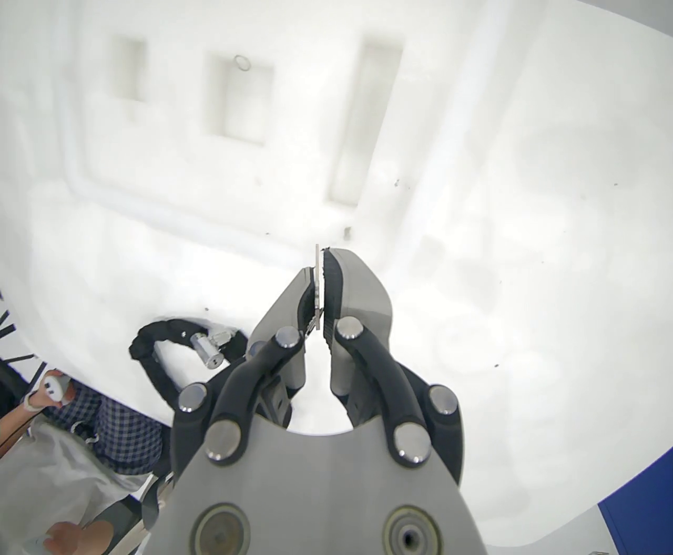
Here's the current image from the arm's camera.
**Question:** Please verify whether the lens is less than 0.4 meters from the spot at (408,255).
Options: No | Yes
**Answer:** Yes

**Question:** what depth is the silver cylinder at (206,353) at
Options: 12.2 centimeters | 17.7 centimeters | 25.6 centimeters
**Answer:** 25.6 centimeters

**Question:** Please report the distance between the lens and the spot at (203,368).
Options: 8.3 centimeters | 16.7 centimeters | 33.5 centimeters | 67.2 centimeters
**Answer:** 33.5 centimeters

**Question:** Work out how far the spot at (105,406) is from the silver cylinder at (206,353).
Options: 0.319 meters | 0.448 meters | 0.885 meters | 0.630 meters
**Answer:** 0.630 meters

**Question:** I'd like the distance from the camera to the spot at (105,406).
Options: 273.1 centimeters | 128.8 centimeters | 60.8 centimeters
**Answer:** 60.8 centimeters

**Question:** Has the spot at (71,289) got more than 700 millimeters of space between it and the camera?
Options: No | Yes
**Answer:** No

